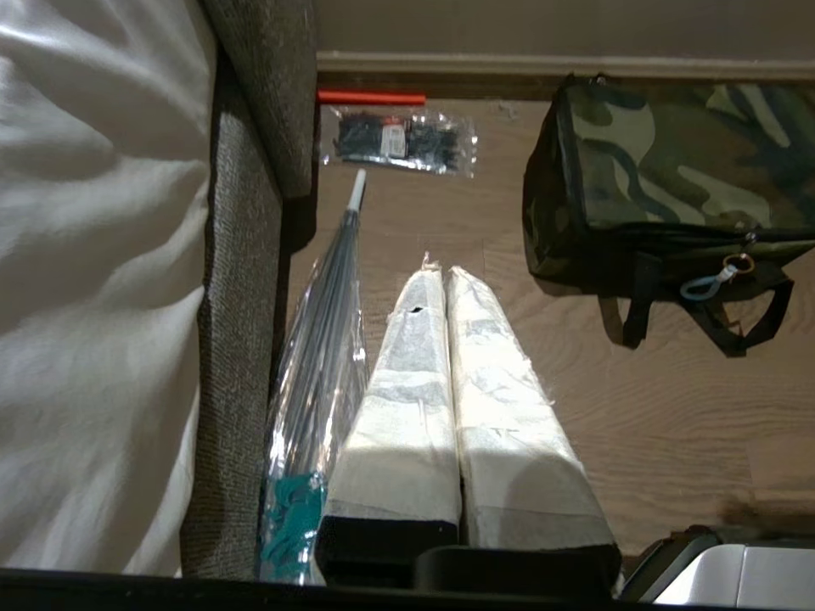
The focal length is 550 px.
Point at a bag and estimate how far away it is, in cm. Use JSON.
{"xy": [690, 187], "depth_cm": 58.7}
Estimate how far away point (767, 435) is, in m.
0.670
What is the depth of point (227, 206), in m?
0.429
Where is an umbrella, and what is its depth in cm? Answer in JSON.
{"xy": [324, 367], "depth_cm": 65.2}
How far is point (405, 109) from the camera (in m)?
0.816
